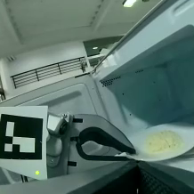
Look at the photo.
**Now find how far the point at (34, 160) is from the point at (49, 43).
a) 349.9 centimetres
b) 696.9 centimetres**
a

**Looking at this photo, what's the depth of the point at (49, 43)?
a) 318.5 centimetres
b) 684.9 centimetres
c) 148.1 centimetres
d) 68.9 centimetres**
a

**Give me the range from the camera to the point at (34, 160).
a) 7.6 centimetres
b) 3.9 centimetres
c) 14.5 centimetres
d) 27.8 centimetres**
c

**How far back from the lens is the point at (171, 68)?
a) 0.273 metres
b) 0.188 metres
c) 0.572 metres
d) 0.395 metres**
d

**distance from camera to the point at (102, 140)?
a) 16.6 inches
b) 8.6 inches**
b

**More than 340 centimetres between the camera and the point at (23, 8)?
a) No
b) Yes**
a

